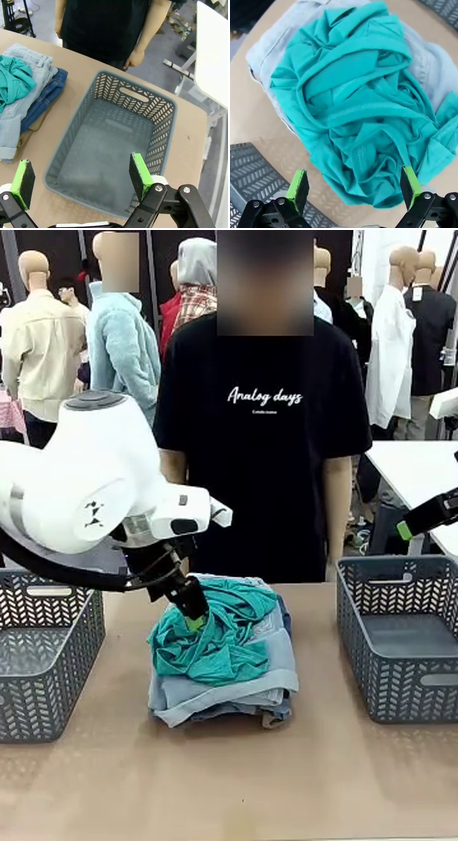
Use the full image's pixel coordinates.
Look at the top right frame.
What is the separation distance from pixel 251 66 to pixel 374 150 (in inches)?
7.48

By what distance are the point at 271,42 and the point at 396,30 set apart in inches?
5.83

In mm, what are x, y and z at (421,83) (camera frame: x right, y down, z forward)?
(86, -34, 177)

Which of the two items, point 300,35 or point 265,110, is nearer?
point 300,35

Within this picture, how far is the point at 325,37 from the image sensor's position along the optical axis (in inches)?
6.58

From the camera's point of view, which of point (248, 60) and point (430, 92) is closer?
point (430, 92)

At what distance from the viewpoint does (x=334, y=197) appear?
12.16 inches

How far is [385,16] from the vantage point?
160 millimetres

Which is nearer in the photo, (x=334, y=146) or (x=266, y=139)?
(x=334, y=146)

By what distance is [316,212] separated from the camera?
0.305 metres

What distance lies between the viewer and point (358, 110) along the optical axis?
0.156 meters

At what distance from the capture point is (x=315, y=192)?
31.4cm

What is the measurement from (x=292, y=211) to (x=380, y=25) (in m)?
0.174

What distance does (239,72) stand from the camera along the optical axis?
0.329m

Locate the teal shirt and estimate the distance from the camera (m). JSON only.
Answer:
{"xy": [360, 109], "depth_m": 0.156}

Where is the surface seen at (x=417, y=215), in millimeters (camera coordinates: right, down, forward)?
(38, 52, 73)

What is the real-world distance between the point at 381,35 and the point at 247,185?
27.8 centimetres

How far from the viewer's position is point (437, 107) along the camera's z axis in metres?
0.171
